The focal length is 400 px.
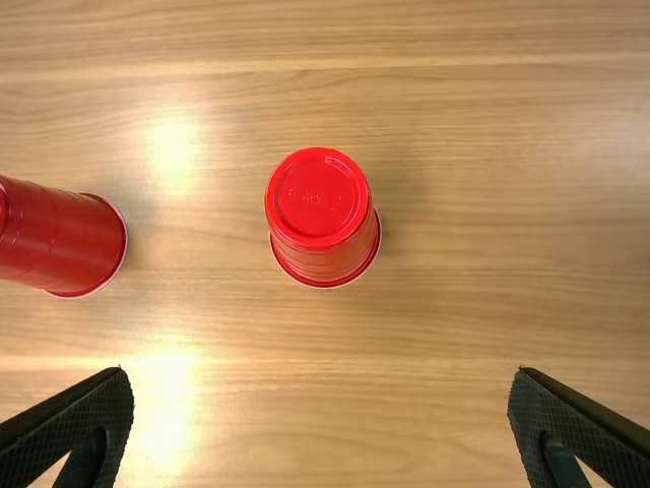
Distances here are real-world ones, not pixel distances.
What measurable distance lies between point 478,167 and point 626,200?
126 mm

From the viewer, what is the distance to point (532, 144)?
1.124 ft

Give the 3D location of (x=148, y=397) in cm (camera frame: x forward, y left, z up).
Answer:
(33.0, 14.3, -12.8)

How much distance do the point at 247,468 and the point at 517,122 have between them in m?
0.373

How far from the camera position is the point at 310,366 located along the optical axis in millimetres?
326

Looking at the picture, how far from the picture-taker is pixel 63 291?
333 millimetres

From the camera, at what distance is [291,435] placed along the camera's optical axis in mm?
318

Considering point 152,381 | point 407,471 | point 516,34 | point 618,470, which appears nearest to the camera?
point 618,470

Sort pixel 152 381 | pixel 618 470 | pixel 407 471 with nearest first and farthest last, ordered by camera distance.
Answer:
pixel 618 470 → pixel 407 471 → pixel 152 381

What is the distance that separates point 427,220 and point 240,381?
0.684ft

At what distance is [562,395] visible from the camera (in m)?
0.075

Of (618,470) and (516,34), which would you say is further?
(516,34)

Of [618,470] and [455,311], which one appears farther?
[455,311]

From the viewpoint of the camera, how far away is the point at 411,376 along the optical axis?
320mm

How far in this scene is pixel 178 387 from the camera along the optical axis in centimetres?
33.0

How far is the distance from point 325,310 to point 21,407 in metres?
0.274

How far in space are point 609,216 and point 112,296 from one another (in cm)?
43.4

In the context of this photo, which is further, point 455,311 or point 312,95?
point 312,95

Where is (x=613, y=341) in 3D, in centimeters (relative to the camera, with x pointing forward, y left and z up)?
(31.4, -23.8, -7.7)

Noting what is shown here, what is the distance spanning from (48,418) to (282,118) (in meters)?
0.327

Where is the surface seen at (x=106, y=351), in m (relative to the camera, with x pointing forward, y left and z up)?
(0.338, 0.184, -0.091)

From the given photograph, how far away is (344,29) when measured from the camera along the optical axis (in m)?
0.370

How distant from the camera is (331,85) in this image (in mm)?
362
